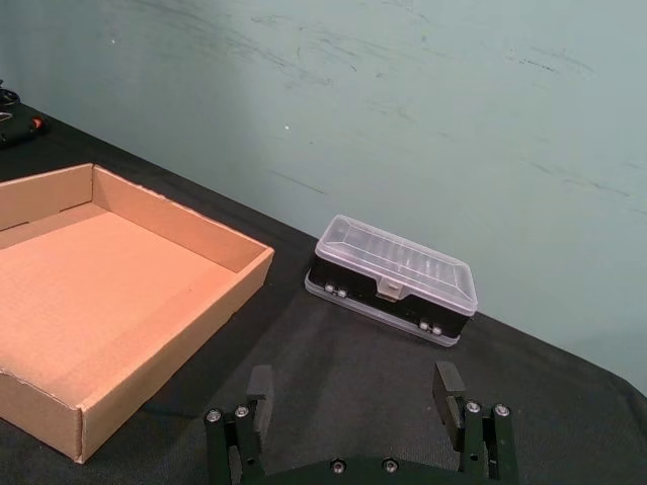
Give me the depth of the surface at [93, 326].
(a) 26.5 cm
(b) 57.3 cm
a
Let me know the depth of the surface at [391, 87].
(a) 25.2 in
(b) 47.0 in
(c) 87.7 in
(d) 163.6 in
a
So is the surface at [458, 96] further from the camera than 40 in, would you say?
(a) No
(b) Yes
a
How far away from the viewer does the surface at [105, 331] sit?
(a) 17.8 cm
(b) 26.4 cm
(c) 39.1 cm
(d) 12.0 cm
b
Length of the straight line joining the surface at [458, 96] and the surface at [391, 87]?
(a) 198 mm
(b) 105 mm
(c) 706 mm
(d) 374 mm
b
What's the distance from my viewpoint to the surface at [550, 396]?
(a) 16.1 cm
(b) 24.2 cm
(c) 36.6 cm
c
